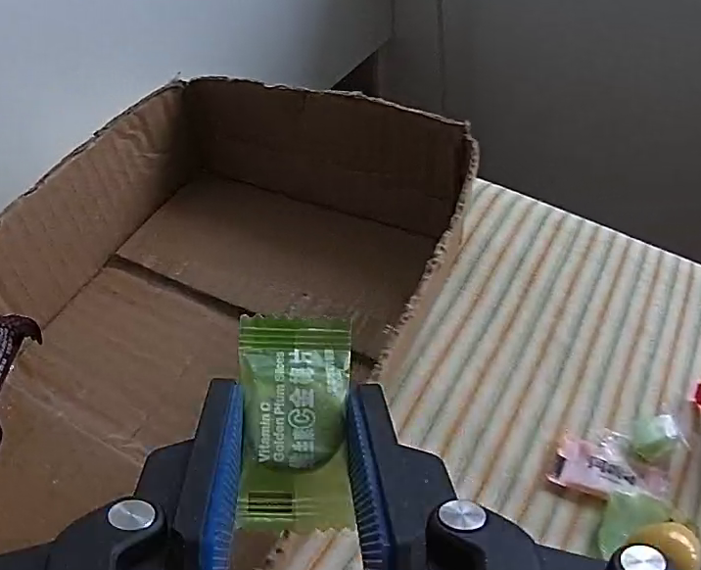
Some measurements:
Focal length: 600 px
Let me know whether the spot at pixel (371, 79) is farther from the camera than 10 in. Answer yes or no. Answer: yes
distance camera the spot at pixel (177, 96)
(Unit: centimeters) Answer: 29.8 cm
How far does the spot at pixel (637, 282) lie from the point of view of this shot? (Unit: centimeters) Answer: 27.2 cm
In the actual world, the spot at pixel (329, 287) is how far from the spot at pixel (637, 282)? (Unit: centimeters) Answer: 15.1 cm
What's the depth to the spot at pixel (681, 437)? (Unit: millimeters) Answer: 217 mm
